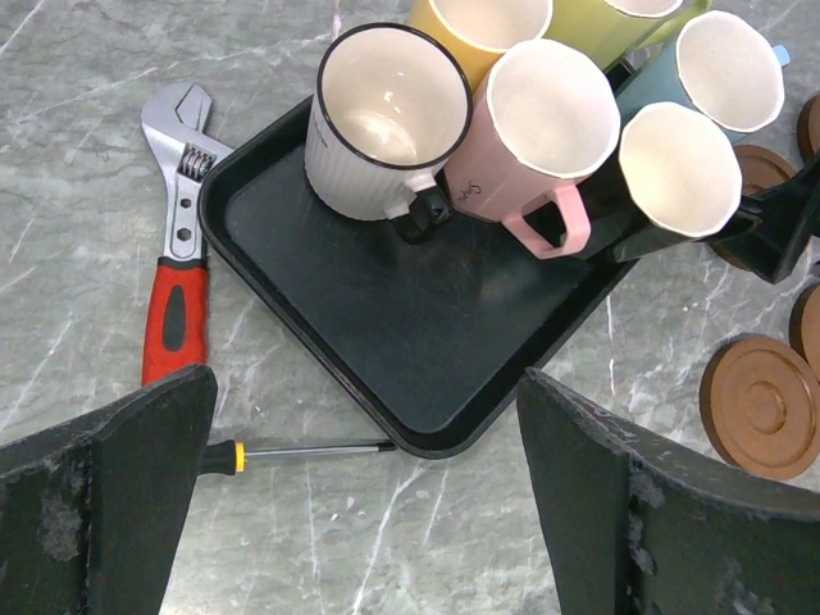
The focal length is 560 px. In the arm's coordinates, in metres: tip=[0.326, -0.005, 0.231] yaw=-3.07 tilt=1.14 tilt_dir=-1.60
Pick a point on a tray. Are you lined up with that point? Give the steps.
Tray: at (426, 319)
Going straight down, the gripper lands at: (297, 416)
Gap right in the image ≈ 0.084 m
Gap up in the image ≈ 0.069 m
Image right, in the arm's axes = (cos(yaw), sin(yaw)) = (cos(-3.07), sin(-3.07)) = (-0.997, -0.072)
Image up, in the arm's axes = (-sin(yaw), cos(yaw)) = (0.072, -0.997)
Move = gap right * image right + gap up * image up = 0.084 * (-0.997, -0.072) + 0.069 * (0.072, -0.997) = (-0.079, -0.075) m
Target = tip + move = (0.326, -0.005) + (-0.079, -0.075) = (0.247, -0.080) m
Length of the move = sqrt((-0.079)^2 + (-0.075)^2) = 0.109 m
Lined up (within 0.02 m)? 0.109 >= 0.02, so no
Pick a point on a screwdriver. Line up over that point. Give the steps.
Screwdriver: at (226, 458)
Going straight down, the gripper lands at: (297, 416)
Gap right in the image ≈ -0.041 m
Gap up in the image ≈ -0.025 m
Image right, in the arm's axes = (cos(yaw), sin(yaw)) = (cos(-3.07), sin(-3.07)) = (-0.997, -0.072)
Image up, in the arm's axes = (-sin(yaw), cos(yaw)) = (0.072, -0.997)
Move = gap right * image right + gap up * image up = -0.041 * (-0.997, -0.072) + (-0.025) * (0.072, -0.997) = (0.039, 0.028) m
Target = tip + move = (0.326, -0.005) + (0.039, 0.028) = (0.365, 0.023) m
Length of the move = sqrt(0.039^2 + 0.028^2) = 0.048 m
Already lined up (within 0.02 m)? 0.048 >= 0.02, so no
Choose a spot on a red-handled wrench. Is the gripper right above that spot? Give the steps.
Red-handled wrench: at (188, 153)
Going straight down, the gripper lands at: (297, 416)
Gap right in the image ≈ -0.080 m
Gap up in the image ≈ 0.165 m
Image right, in the arm's axes = (cos(yaw), sin(yaw)) = (cos(-3.07), sin(-3.07)) = (-0.997, -0.072)
Image up, in the arm's axes = (-sin(yaw), cos(yaw)) = (0.072, -0.997)
Move = gap right * image right + gap up * image up = -0.080 * (-0.997, -0.072) + 0.165 * (0.072, -0.997) = (0.092, -0.159) m
Target = tip + move = (0.326, -0.005) + (0.092, -0.159) = (0.418, -0.164) m
Length of the move = sqrt(0.092^2 + (-0.159)^2) = 0.184 m
Lined up (within 0.02 m)? 0.184 >= 0.02, so no
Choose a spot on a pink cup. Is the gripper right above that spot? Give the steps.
Pink cup: at (540, 141)
Going straight down, the gripper lands at: (297, 416)
Gap right in the image ≈ 0.126 m
Gap up in the image ≈ 0.158 m
Image right, in the arm's axes = (cos(yaw), sin(yaw)) = (cos(-3.07), sin(-3.07)) = (-0.997, -0.072)
Image up, in the arm's axes = (-sin(yaw), cos(yaw)) = (0.072, -0.997)
Move = gap right * image right + gap up * image up = 0.126 * (-0.997, -0.072) + 0.158 * (0.072, -0.997) = (-0.114, -0.167) m
Target = tip + move = (0.326, -0.005) + (-0.114, -0.167) = (0.212, -0.172) m
Length of the move = sqrt((-0.114)^2 + (-0.167)^2) = 0.202 m
Lined up (within 0.02 m)? 0.202 >= 0.02, so no
